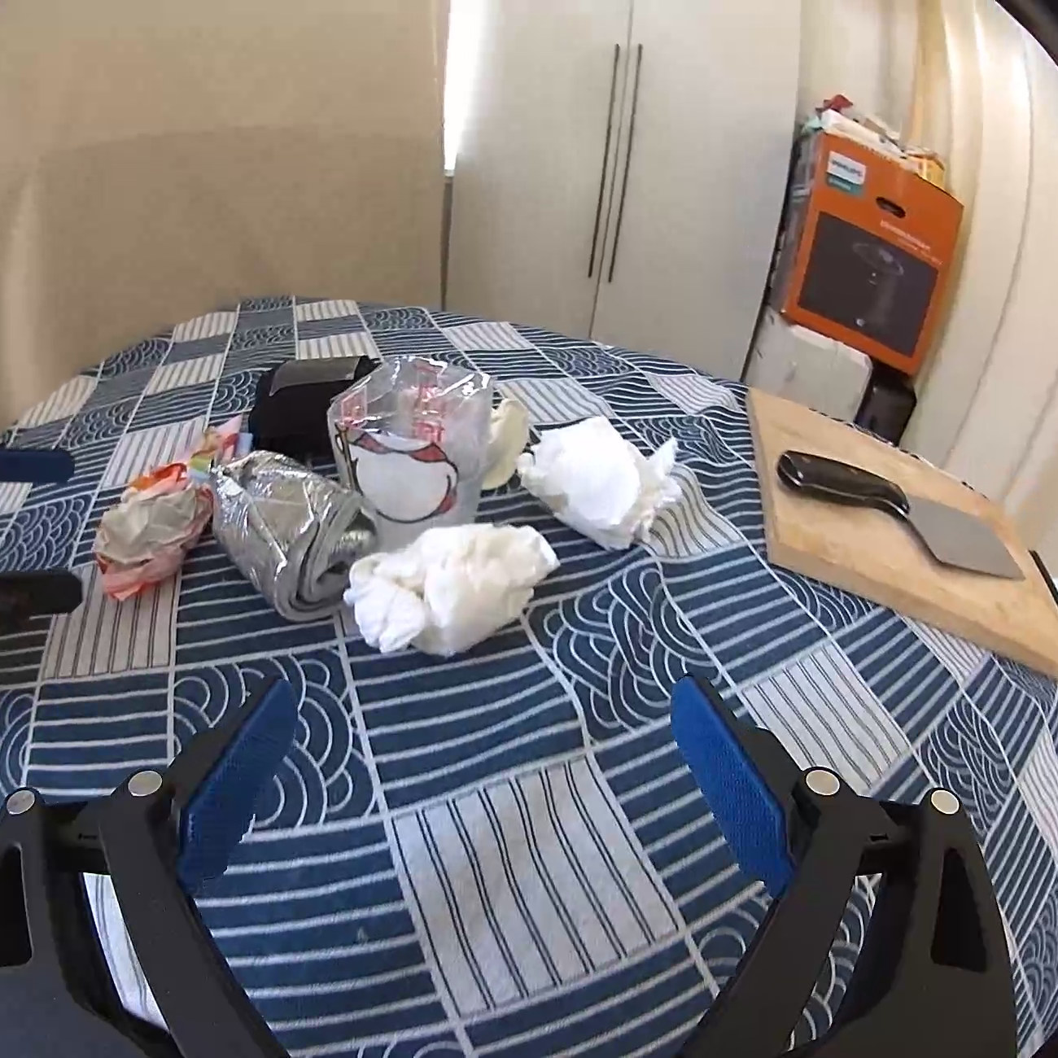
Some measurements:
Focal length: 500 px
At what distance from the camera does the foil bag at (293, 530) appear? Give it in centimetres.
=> 16.9
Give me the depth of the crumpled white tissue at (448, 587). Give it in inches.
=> 6.8
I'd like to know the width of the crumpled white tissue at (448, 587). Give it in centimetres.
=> 4.5
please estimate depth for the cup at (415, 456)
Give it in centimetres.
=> 18.5
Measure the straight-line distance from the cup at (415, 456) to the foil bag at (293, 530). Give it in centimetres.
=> 5.2
